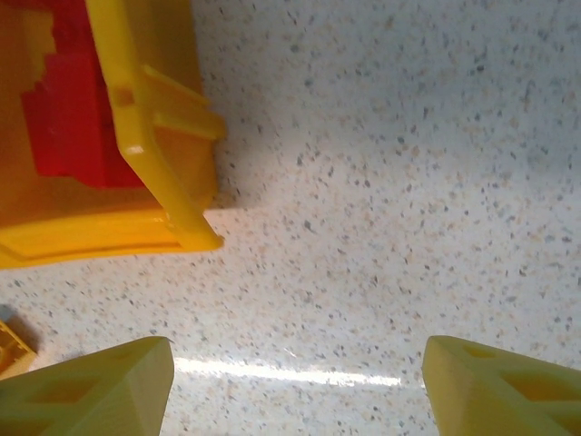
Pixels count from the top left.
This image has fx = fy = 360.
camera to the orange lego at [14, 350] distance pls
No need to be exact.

I'd say 8 inches.

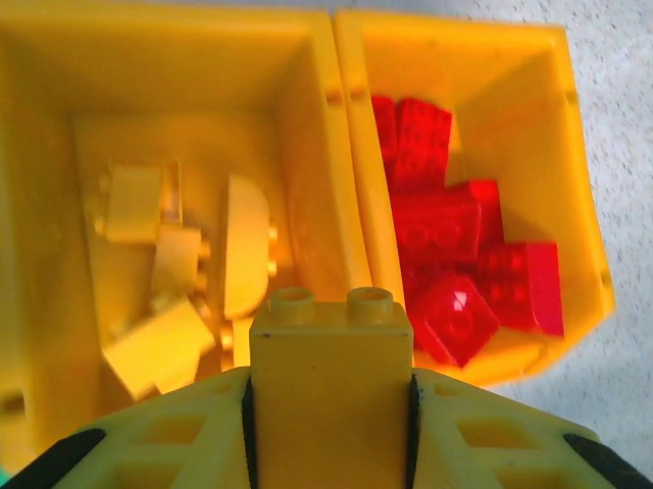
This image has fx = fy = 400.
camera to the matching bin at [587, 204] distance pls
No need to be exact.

I'd say 7 inches.

